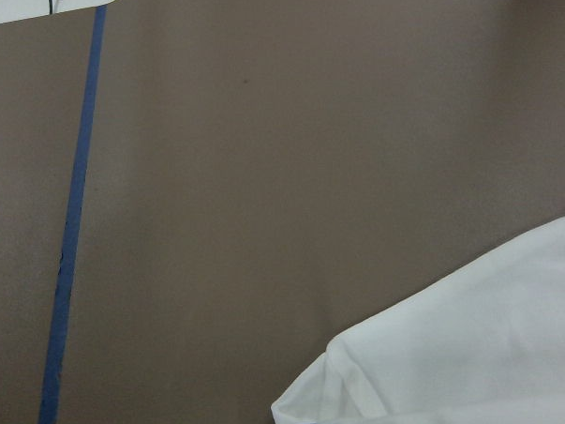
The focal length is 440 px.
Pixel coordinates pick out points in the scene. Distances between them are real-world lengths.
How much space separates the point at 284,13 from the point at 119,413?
30.8cm

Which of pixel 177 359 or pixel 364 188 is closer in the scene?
pixel 177 359

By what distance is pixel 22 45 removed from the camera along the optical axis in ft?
1.230

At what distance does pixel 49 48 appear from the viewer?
36.9 cm

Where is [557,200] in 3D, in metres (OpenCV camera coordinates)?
(0.161, -0.007, 0.254)

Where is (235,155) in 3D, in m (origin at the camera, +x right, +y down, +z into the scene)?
(-0.032, -0.039, 0.297)

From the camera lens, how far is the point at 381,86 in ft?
1.016

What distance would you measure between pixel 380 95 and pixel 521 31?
119mm

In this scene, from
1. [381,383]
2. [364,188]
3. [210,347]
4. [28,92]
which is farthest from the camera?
[28,92]

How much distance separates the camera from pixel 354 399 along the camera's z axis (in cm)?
21.6

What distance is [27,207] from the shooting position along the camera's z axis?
0.297m

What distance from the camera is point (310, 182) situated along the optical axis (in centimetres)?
28.1

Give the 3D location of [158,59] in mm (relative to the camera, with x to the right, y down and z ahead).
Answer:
(-98, -120, 347)

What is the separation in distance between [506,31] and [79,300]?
347mm

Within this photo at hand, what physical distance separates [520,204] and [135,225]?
23.7cm

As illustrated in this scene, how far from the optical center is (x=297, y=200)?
27.6 cm

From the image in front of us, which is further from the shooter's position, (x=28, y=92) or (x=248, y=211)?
(x=28, y=92)

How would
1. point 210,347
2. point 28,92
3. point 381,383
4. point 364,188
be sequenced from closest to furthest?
point 381,383 → point 210,347 → point 364,188 → point 28,92

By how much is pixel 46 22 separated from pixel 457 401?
1.406ft

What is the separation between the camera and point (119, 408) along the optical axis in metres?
0.230

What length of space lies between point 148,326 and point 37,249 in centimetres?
9.6

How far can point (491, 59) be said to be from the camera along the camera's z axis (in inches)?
12.20
